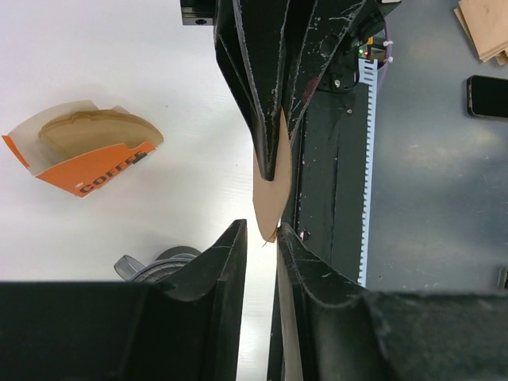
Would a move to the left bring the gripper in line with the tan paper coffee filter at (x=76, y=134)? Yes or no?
Yes
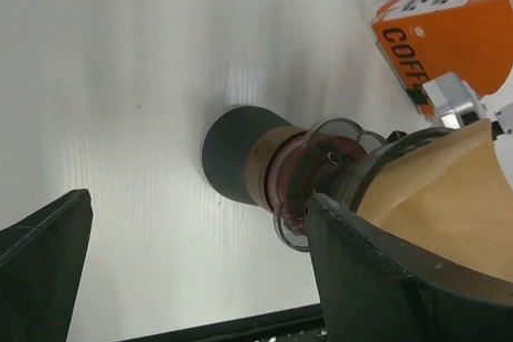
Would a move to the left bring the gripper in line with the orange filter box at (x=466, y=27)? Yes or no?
No
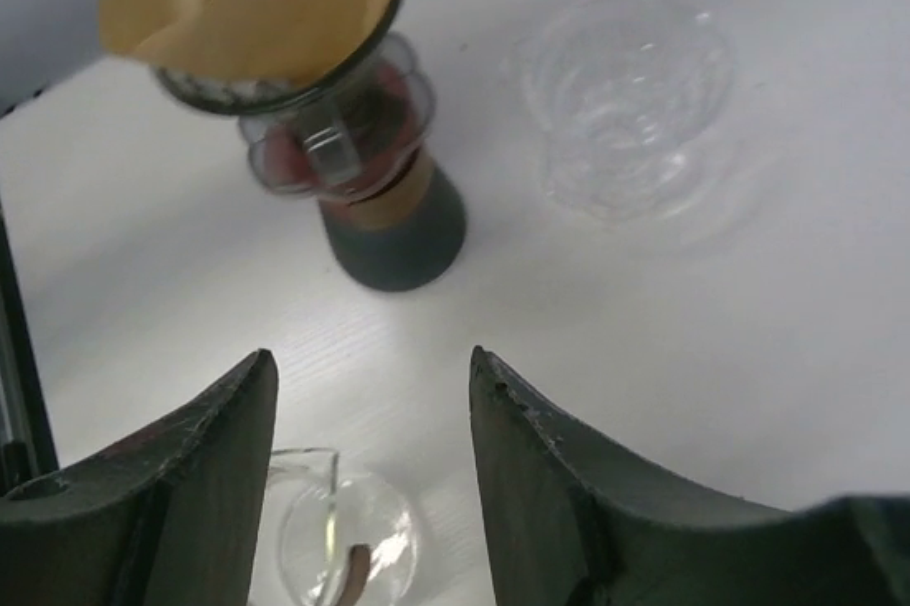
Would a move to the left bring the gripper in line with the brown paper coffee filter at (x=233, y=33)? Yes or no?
Yes
